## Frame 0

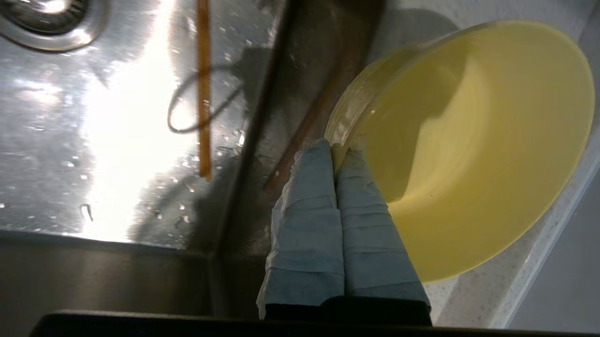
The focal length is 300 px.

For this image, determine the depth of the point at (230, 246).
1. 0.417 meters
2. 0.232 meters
1

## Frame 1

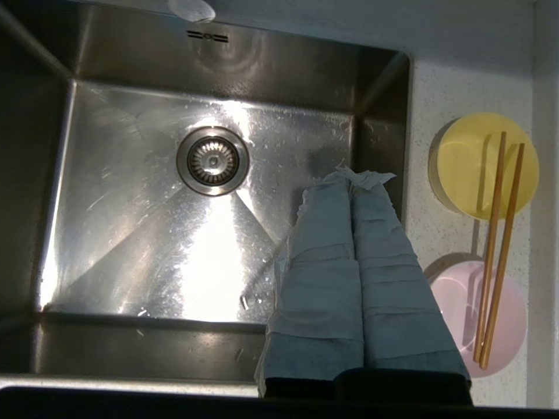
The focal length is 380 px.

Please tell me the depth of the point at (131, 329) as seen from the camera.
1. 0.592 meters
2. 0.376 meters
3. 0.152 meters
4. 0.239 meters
1

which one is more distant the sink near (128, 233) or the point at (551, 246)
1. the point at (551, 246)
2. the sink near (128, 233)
2

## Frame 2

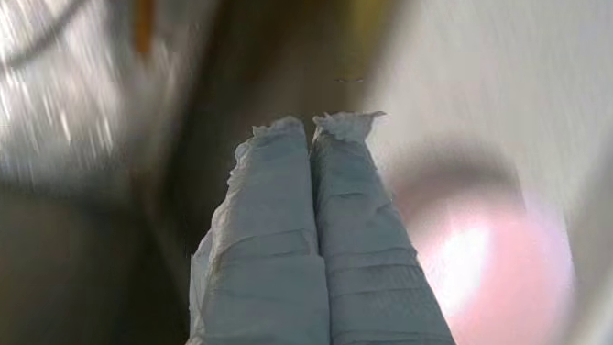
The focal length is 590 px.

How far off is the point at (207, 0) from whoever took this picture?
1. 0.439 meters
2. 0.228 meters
1

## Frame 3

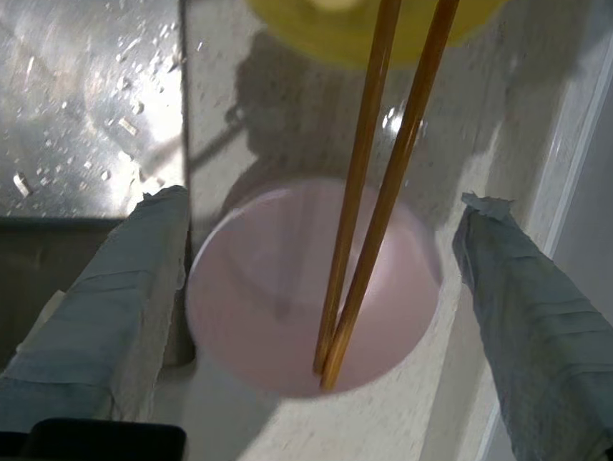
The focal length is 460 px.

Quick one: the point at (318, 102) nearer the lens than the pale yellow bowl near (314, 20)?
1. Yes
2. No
2

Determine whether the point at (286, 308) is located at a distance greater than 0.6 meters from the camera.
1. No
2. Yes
1

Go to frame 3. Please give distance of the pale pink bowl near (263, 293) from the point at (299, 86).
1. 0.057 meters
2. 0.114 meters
2

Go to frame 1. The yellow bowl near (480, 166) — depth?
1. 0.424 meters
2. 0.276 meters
1

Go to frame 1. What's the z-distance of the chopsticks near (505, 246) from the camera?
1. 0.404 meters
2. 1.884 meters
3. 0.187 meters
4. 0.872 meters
1

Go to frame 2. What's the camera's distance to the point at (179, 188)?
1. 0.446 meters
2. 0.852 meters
1

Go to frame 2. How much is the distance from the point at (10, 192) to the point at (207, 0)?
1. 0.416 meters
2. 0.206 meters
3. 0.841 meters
2

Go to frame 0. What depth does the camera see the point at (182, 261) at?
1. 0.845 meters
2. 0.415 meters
2

